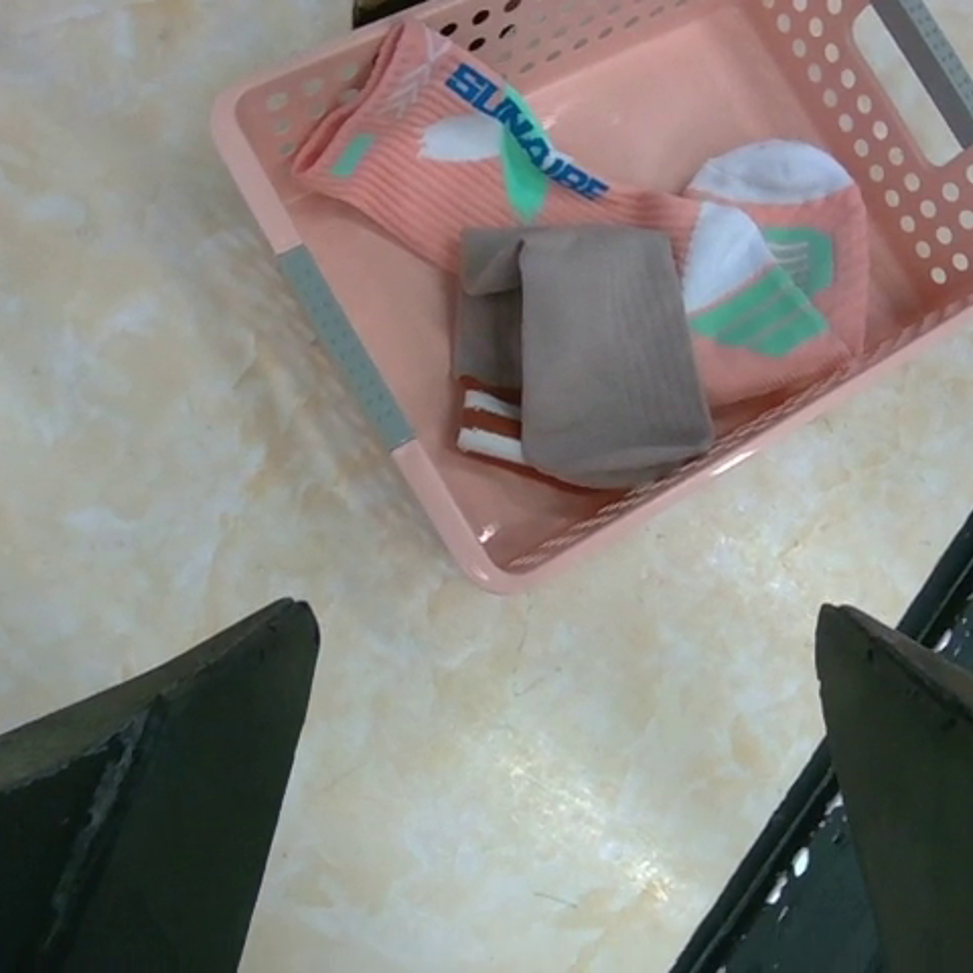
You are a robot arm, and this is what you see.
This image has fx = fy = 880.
side offset from the gripper to the pink basket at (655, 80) (inches; positive means right): 2
Euclidean distance to the grey sock from fingertips (inches): 9
remaining stroke from the gripper tips to the pink basket (inches): 13
